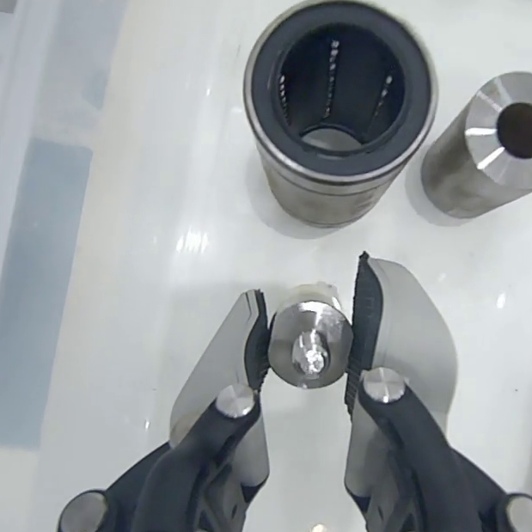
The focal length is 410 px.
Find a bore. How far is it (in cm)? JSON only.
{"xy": [526, 131], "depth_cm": 13.1}
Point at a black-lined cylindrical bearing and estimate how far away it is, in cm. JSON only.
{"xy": [339, 115], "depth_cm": 15.5}
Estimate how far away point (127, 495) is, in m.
0.075
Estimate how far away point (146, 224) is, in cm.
17.2
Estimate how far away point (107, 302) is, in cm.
17.1
